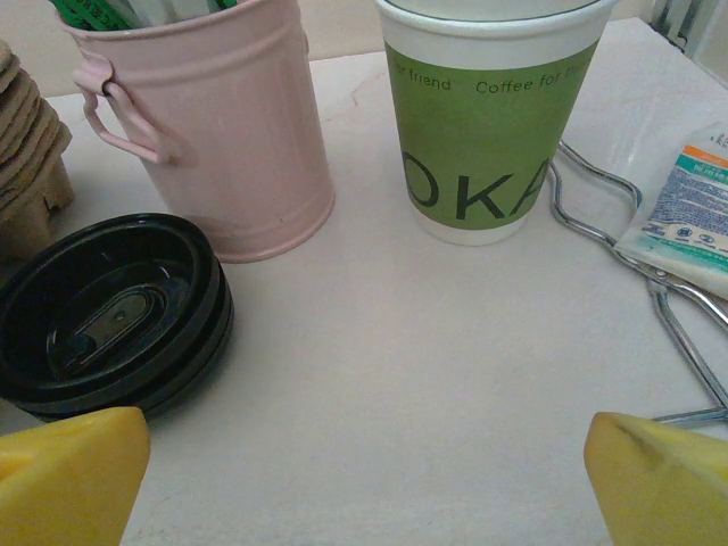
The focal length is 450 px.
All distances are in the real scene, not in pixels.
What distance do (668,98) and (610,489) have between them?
0.979ft

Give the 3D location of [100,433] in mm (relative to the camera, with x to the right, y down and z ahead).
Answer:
(-47, 29, 80)

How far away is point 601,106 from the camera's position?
0.957ft

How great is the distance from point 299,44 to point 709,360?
0.680ft

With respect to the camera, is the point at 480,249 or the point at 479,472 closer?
the point at 479,472

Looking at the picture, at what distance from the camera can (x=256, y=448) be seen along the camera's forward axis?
16.8 centimetres

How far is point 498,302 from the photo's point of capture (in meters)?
0.200

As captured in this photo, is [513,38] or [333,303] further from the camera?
[333,303]

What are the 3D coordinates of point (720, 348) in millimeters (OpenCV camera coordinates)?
(141, 30, 174)

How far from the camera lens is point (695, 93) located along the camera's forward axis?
0.291 m

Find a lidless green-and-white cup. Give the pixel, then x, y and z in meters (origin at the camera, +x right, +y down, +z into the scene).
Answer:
(495,126), at (0.049, -0.054, 0.164)

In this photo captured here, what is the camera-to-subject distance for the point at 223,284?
0.184 metres

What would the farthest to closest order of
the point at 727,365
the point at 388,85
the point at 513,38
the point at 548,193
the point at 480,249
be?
the point at 388,85 → the point at 548,193 → the point at 480,249 → the point at 727,365 → the point at 513,38

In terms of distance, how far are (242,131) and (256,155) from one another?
13 mm

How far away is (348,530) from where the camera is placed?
14.7 cm

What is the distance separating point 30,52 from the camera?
0.400 meters

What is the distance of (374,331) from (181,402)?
86 millimetres

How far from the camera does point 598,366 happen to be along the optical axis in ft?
0.574
